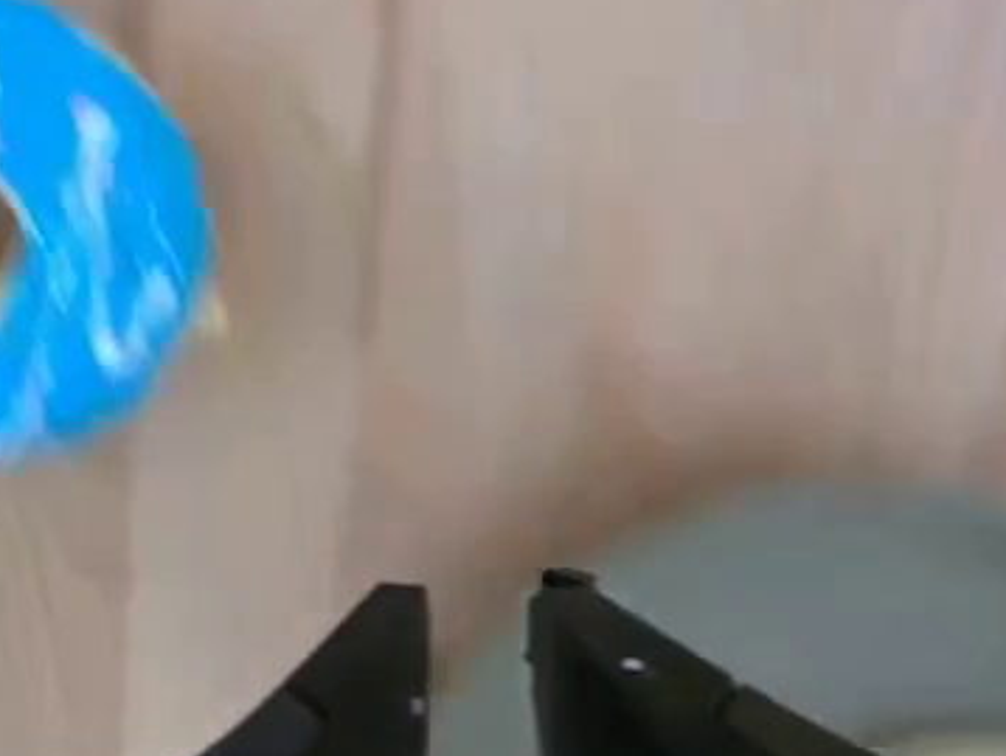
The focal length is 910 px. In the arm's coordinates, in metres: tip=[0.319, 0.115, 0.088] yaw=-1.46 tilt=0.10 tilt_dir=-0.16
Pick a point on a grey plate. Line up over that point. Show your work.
Grey plate: at (906, 608)
Where the gripper would land: (422, 409)
Gap right in the image ≈ 0.124 m
Gap up in the image ≈ -0.054 m
Image right, in the arm's axes = (cos(yaw), sin(yaw)) = (cos(-1.46), sin(-1.46)) = (0.111, -0.994)
Image up, in the arm's axes = (-sin(yaw), cos(yaw)) = (0.994, 0.111)
Move = gap right · image right + gap up · image up = 0.124 · (0.111, -0.994) + (-0.054) · (0.994, 0.111) = (-0.040, -0.129) m
Goal = tip + move = (0.319, 0.115) + (-0.040, -0.129) = (0.279, -0.014) m
Distance to move = √((-0.040)² + (-0.129)²) = 0.135 m
Lined up before moving (within 0.02 m)? 0.135 ≥ 0.02, so no
